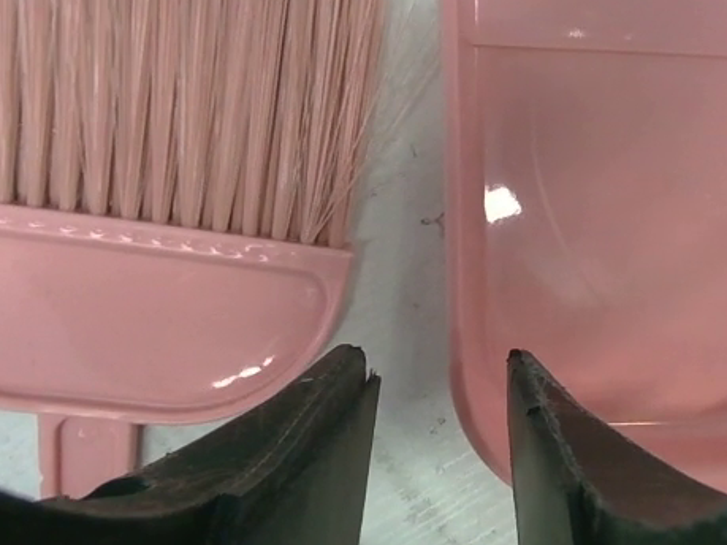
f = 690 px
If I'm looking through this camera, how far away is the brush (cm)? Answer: 15cm.
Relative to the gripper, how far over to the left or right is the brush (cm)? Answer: Left: 8cm.
